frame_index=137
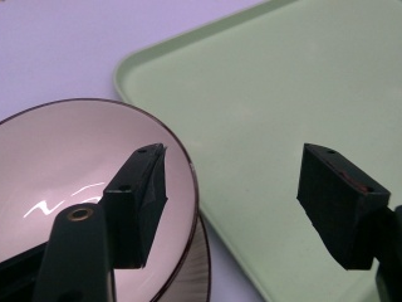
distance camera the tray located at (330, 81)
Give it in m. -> 0.268 meters
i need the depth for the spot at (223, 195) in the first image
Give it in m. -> 0.201 meters
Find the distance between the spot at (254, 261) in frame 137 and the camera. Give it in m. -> 0.180 meters
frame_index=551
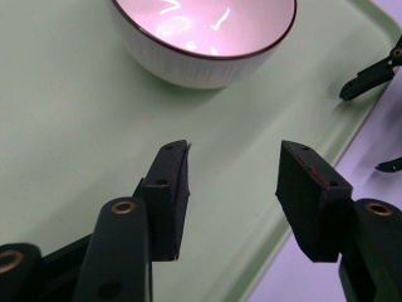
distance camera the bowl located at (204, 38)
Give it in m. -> 0.217 meters
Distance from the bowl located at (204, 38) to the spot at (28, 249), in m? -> 0.196 meters
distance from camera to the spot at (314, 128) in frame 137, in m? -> 0.238 meters
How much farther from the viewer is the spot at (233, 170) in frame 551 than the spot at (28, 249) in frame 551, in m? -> 0.138 meters
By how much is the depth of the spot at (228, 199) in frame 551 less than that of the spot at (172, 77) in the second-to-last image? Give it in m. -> 0.065 meters
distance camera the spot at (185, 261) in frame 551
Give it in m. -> 0.166 meters
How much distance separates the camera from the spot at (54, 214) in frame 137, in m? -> 0.182 meters
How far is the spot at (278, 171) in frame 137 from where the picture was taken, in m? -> 0.214 meters
